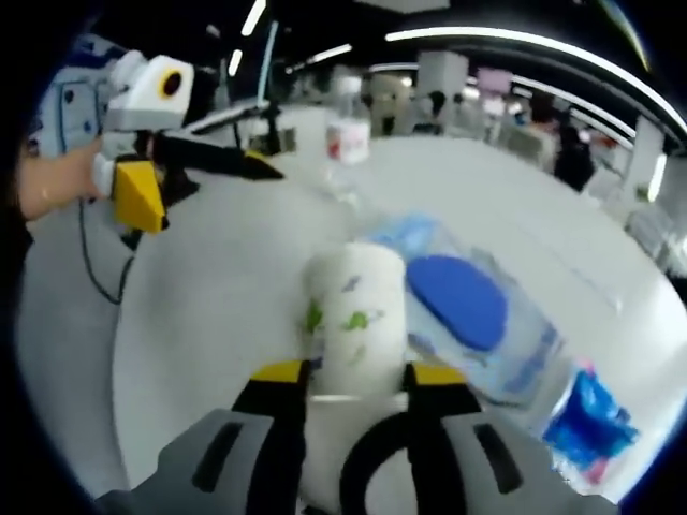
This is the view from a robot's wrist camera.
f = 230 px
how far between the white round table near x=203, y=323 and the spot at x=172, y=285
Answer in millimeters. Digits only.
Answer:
83
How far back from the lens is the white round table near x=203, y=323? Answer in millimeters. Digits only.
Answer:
170
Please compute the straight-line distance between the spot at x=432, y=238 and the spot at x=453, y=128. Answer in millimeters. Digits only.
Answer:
2658
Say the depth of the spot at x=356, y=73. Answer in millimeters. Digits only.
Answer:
3599
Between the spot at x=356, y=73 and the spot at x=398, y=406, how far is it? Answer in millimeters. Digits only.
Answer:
5357
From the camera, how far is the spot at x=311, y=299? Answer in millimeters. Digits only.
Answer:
122
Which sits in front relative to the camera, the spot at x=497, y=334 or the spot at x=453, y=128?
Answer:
spot at x=497, y=334
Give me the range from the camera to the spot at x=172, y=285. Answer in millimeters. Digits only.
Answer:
201
